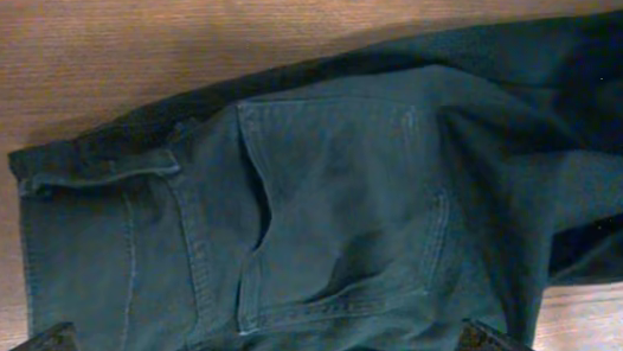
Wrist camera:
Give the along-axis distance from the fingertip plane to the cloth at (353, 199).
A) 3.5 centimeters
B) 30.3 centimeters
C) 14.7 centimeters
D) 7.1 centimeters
C

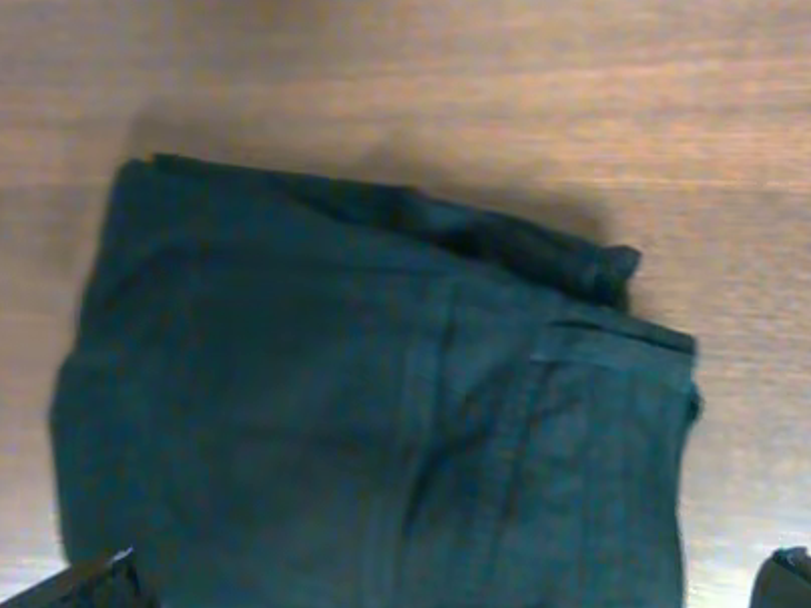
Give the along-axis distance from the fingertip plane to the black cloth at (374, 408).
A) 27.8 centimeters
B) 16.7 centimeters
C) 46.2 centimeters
B

